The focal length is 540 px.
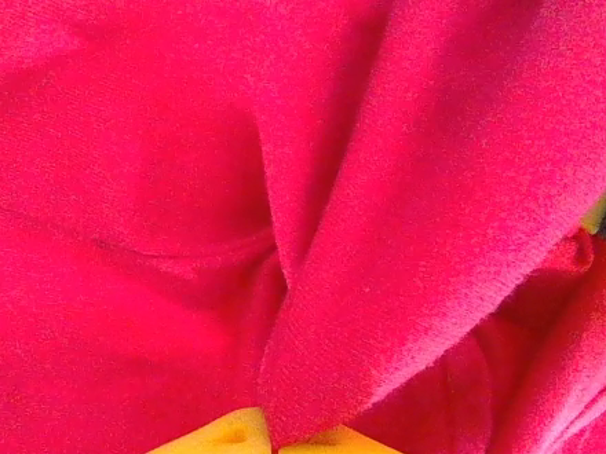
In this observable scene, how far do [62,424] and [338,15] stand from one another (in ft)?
0.416

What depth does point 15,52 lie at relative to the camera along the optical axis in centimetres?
12.6

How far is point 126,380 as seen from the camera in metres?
0.143

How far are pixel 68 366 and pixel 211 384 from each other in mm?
40

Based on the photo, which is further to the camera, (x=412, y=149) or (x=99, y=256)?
(x=99, y=256)

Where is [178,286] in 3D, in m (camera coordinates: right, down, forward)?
(-0.033, 0.016, 0.141)

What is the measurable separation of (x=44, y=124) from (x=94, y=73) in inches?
0.71

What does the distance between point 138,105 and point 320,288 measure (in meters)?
0.071

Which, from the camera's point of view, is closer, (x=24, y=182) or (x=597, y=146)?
(x=597, y=146)

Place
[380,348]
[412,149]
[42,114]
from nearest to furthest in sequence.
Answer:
[380,348] → [412,149] → [42,114]

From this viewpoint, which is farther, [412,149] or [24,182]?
[24,182]

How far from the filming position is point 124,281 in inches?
5.59

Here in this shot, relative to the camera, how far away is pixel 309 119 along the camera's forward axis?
0.422 ft

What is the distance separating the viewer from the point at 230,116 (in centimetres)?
13.4

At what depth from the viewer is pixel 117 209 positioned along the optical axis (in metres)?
0.138

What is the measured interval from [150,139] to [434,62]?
71mm

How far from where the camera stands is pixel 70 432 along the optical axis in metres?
0.139

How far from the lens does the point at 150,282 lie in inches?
5.59

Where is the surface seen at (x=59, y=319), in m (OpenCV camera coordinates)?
(-0.065, 0.025, 0.139)

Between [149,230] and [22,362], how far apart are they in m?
0.049

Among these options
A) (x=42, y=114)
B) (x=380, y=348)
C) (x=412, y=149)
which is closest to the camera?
(x=380, y=348)

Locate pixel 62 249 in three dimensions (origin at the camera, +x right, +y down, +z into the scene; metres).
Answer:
(-0.064, 0.006, 0.139)

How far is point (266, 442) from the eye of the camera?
3.02 inches
